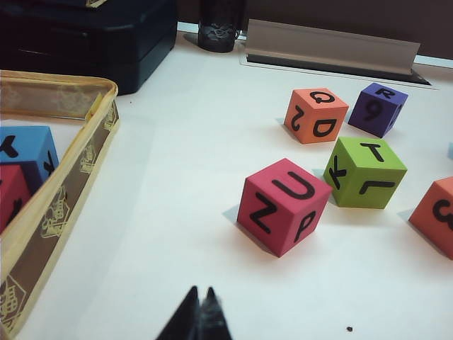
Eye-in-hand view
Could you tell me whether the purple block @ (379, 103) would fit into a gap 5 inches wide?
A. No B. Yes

B

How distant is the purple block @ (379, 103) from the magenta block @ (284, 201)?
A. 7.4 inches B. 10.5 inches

B

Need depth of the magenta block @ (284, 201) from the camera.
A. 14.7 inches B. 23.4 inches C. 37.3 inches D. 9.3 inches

D

